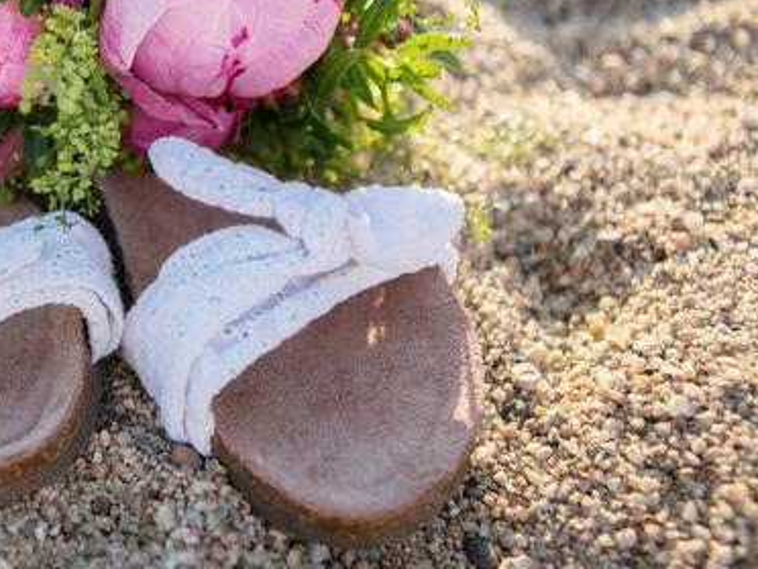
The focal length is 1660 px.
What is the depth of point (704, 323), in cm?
51.0
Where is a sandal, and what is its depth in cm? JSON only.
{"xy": [302, 337], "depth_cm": 50.4}
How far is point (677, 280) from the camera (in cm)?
53.2
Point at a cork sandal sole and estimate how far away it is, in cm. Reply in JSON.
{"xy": [333, 390], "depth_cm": 49.0}
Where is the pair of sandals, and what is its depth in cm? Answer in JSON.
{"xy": [202, 335], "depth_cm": 48.2}
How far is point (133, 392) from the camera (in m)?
0.52
